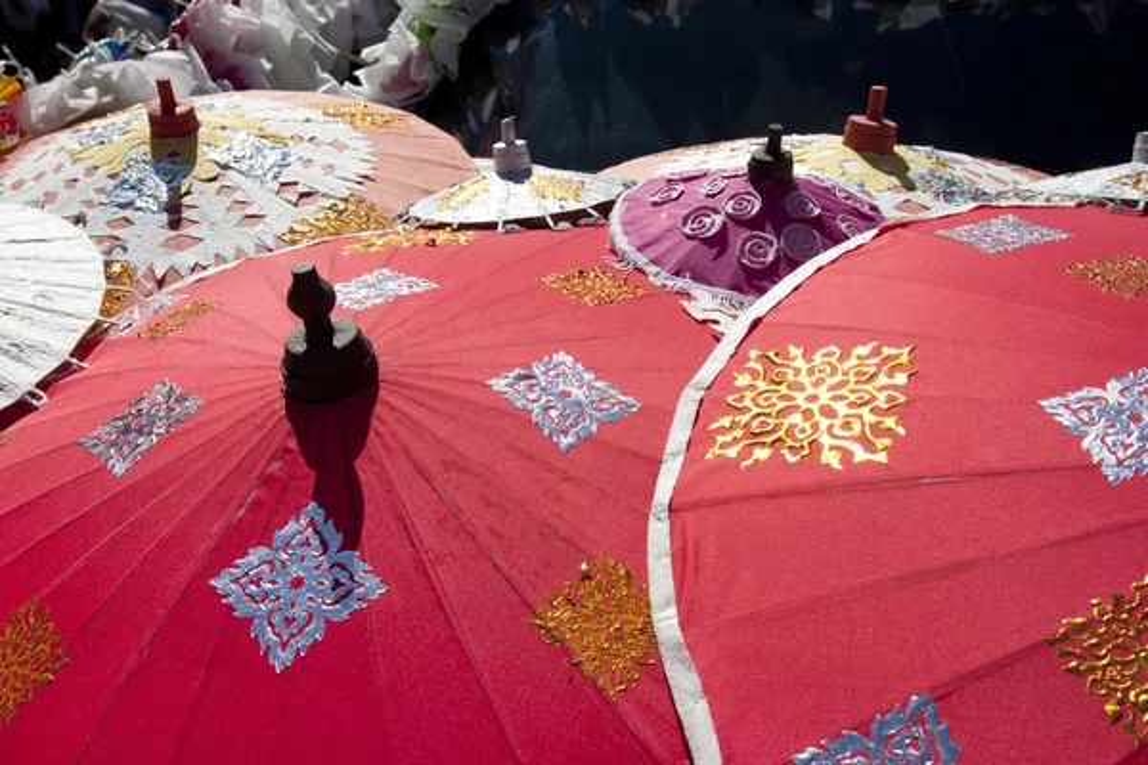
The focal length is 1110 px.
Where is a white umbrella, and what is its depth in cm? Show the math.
Position in the image: (519, 194)
Opposite edges: (408, 209), (630, 184)
Size in pixels = √((630 − 408)² + (209 − 184)²) = 223 px
True size ≈ 31.4 cm
Depth = focal length × true size ÷ size in pixels = 1110 × 31.4 ÷ 223 = 156.3 cm
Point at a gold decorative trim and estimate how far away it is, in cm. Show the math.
Position in the image: (816, 404)
Opposite edges: (710, 425), (915, 373)
Size in pixels = √((915 − 710)² + (425 − 373)²) = 211 px
True size ≈ 17.8 cm
Depth = focal length × true size ÷ size in pixels = 1110 × 17.8 ÷ 211 = 93.6 cm
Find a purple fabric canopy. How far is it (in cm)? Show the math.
Position in the image: (733, 230)
Opposite edges: (611, 240), (883, 218)
Size in pixels = √((883 − 611)² + (240 − 218)²) = 273 px
True size ≈ 32.0 cm
Depth = focal length × true size ÷ size in pixels = 1110 × 32.0 ÷ 273 = 130.1 cm
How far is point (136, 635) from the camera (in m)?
0.935
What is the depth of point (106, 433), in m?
1.092
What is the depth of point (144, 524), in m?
0.990
